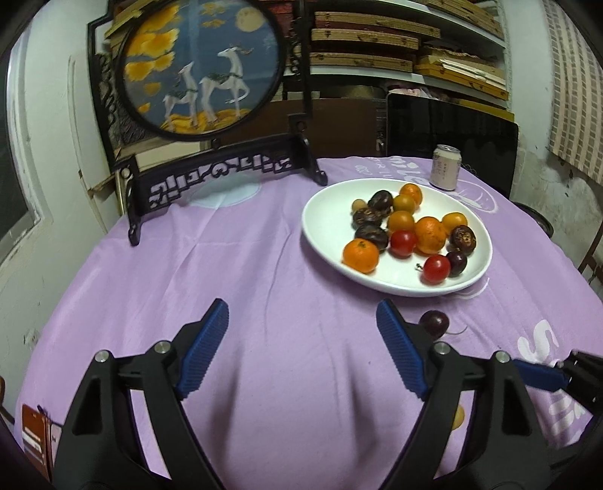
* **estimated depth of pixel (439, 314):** 16.4 cm
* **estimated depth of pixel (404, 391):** 13.9 cm
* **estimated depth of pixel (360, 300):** 21.9 cm
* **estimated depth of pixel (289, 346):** 18.1 cm
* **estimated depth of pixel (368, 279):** 19.4 cm
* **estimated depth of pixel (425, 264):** 21.6 cm
